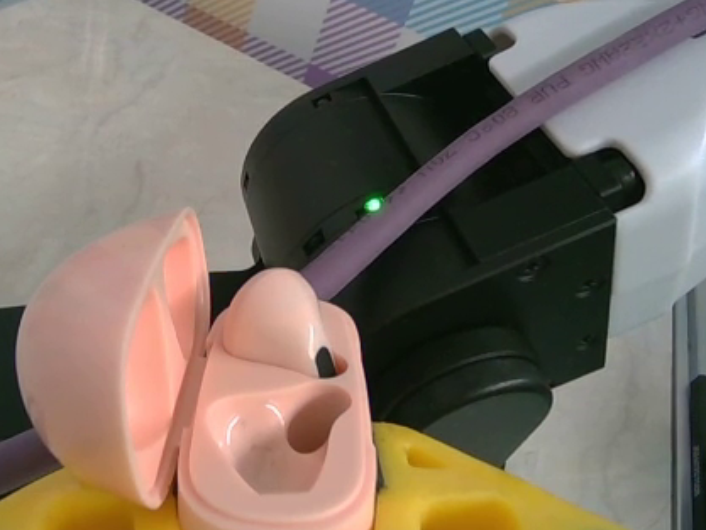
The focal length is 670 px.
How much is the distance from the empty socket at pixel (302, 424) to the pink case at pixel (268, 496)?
1.4 centimeters.
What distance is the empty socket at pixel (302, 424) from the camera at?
7.9 centimeters.
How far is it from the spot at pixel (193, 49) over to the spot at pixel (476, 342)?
64.0 centimeters.
